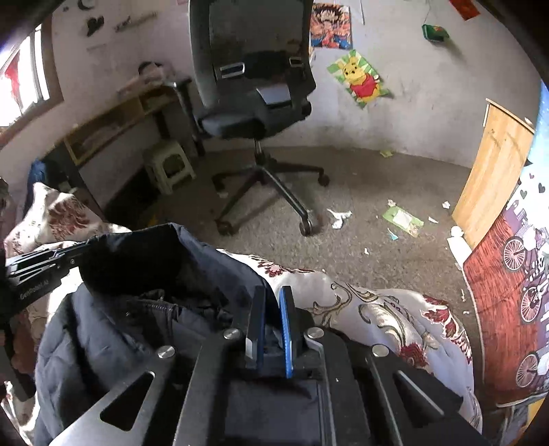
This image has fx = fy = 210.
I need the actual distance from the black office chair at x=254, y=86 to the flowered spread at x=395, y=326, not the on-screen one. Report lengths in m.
approx. 0.720 metres
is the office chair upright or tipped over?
upright
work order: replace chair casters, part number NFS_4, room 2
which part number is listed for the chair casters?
the part number listed is NFS_4.
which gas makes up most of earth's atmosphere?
nitrogen
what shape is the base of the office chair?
it's star-shaped, with legs spreading out from a central post.
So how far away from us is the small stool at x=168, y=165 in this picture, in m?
approx. 1.203 metres
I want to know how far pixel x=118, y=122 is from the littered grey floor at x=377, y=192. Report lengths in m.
approx. 1.435 metres
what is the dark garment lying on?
a flowered spread
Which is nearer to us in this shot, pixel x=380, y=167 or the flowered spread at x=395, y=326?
the flowered spread at x=395, y=326
